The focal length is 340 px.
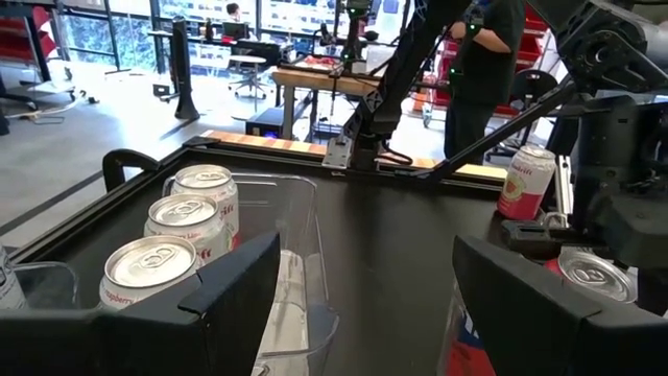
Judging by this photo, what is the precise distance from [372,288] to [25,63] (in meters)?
4.734

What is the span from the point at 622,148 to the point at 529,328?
28.8 cm

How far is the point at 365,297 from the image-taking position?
40.2 cm

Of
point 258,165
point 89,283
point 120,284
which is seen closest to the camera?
point 120,284

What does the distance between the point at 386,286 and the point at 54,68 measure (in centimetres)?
514.2

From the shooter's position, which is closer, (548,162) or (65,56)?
(548,162)

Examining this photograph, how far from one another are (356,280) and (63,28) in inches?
207.61

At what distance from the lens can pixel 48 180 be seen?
2175 millimetres

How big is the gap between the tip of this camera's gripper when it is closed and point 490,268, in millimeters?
38

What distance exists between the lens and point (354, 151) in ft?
2.275

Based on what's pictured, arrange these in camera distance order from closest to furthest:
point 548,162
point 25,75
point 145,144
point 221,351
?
point 221,351, point 548,162, point 145,144, point 25,75

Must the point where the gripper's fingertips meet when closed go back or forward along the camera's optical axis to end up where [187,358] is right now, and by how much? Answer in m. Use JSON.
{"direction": "back", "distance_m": 0.056}

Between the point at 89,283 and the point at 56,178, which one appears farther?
the point at 56,178

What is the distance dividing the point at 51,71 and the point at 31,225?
3.117m

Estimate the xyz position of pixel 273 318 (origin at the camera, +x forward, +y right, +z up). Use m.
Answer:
(0.357, -0.067, -0.134)

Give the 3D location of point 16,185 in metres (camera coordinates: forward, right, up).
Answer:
(2.072, -1.989, 0.037)

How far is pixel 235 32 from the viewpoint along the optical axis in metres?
3.591

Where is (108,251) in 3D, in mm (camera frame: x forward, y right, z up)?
(428, -293, -77)

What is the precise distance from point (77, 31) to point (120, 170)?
4.816 meters

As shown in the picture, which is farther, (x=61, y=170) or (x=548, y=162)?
(x=61, y=170)

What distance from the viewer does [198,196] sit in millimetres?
313

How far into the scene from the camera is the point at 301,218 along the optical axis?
43.9cm

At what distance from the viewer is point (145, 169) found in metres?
0.599

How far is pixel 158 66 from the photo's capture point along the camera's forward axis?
13.819 ft

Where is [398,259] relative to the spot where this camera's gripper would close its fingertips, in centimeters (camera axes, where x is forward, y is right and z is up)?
(36.5, 7.5, -7.7)

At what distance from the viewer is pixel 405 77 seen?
1.811ft

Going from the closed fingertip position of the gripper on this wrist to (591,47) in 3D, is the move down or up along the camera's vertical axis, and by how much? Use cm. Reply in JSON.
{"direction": "up", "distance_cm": 14.9}
